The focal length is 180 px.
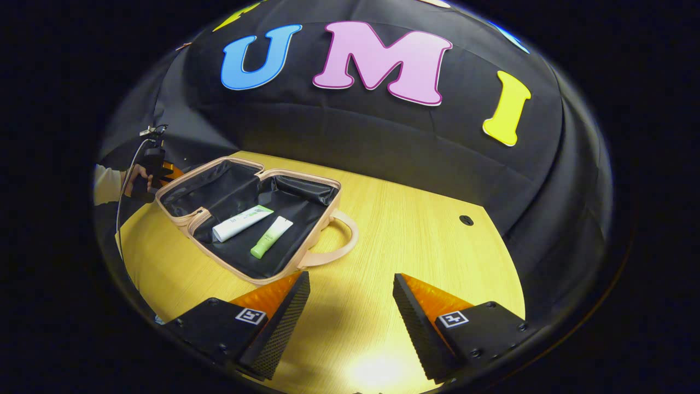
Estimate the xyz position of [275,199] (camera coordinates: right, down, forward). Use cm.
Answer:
(-19.7, -0.7, 43.2)

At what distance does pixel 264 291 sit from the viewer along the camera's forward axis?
9.8 centimetres

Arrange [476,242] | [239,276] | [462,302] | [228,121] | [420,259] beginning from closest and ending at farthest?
[462,302] < [239,276] < [420,259] < [476,242] < [228,121]

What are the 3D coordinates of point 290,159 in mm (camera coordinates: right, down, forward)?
(-238, -187, 641)

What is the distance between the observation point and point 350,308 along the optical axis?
0.23m

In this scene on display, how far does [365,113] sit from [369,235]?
0.38 metres

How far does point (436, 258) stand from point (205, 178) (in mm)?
672

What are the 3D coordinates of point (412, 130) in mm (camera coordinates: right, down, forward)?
(180, -238, 457)

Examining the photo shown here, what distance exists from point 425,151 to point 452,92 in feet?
0.78

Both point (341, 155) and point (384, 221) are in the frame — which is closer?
point (384, 221)

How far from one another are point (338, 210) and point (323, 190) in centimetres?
8.6

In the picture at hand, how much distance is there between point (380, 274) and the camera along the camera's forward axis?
0.30 meters

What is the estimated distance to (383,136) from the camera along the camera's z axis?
0.49 metres

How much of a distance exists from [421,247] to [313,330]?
0.994 ft

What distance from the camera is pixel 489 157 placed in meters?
0.44

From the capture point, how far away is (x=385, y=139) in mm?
500

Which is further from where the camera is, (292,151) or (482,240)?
(292,151)

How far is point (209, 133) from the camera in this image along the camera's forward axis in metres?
0.54

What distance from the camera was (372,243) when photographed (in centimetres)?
36.7

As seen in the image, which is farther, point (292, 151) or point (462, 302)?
point (292, 151)

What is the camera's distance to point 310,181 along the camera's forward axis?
43.3cm

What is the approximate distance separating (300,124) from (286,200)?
0.965ft

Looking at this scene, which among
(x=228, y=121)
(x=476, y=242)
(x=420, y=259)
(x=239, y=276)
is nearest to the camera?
(x=239, y=276)
